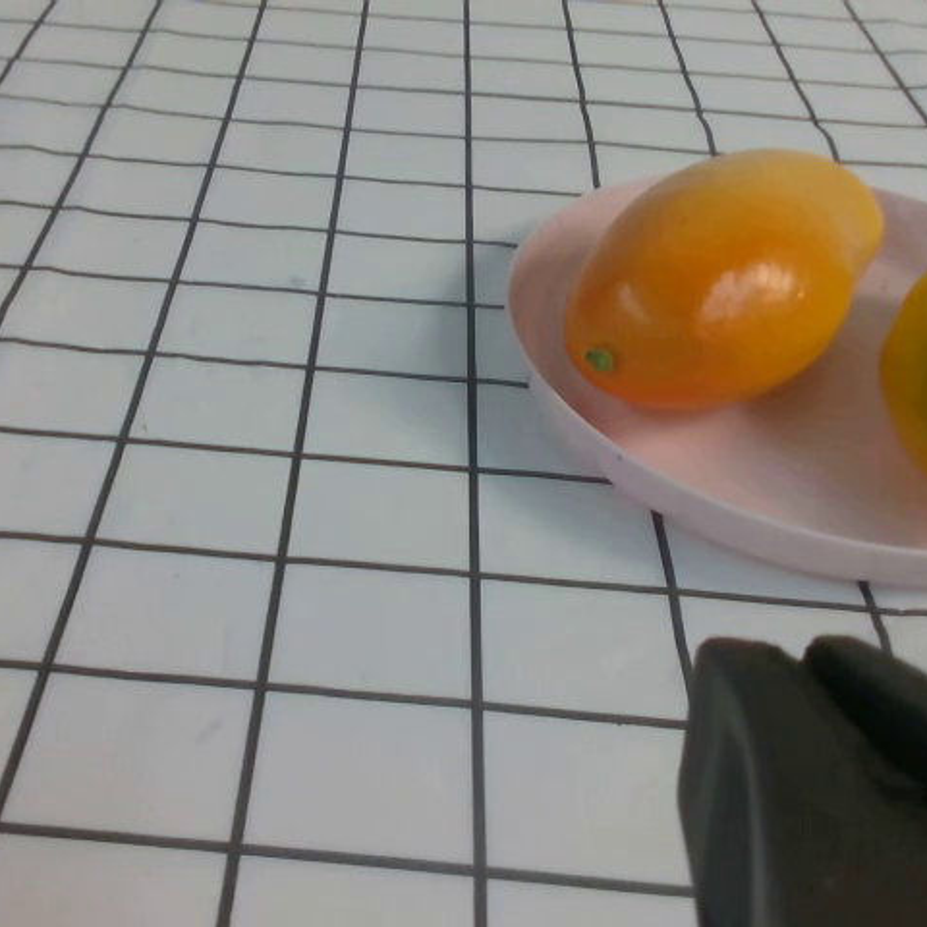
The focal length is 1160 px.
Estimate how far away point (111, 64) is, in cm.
50.1
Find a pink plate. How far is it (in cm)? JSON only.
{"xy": [736, 510], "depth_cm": 27.8}
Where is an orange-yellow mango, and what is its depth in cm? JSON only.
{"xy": [727, 280], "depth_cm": 29.4}
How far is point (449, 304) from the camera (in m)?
0.375
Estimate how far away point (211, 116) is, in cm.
46.8
